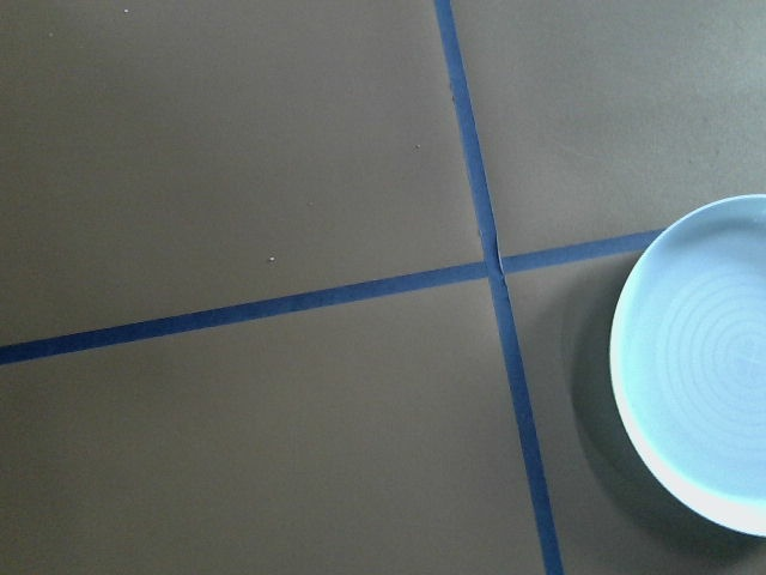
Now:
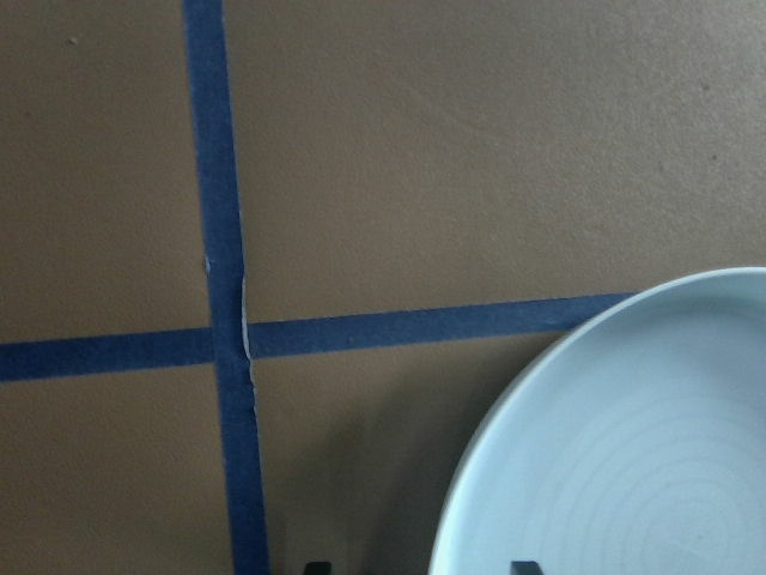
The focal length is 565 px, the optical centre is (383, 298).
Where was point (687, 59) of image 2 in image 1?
[696, 106]
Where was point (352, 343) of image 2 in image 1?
[550, 262]
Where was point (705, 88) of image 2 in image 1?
[709, 118]
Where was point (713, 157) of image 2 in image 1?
[722, 150]
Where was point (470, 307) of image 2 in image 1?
[606, 239]
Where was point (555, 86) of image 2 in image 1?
[629, 130]
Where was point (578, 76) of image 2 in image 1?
[640, 124]
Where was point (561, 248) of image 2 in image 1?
[648, 206]
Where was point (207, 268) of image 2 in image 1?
[481, 234]
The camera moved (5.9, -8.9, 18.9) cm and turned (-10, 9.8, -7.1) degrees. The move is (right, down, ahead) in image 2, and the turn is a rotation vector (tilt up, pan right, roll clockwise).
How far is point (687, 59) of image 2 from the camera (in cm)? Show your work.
In image 1: (696, 106)
Lens distortion: small
Corrected for the turn = (696, 106) rotated by (10, -9.8, 7.1) degrees = (622, 44)
Parallax in x = 622 - 687 = -65 px
Pixels from centre = 622 - 383 = 239 px
Depth = (focal length * move right - pixels from centre * move ahead) / parallax = (565 * 5.9 - 239 * 18.9) / (-65) = (3333.5 - 4517.1) / (-65) = -1183.6 / (-65) = 18.2 cm
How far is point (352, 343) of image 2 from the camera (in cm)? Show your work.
In image 1: (550, 262)
Lens distortion: small
Corrected for the turn = (550, 262) rotated by (10, -9.8, 7.1) degrees = (461, 179)
Parallax in y = 179 - 343 = -164 px
Pixels from centre = 179 - 298 = -119 px
Depth = (focal length * move down - pixels from centre * move ahead) / parallax = (565 * (-8.9) - (-119) * 18.9) / (-164) = (-5028.5 - (-2249.1)) / (-164) = -2779.4 / (-164) = 16.9 cm
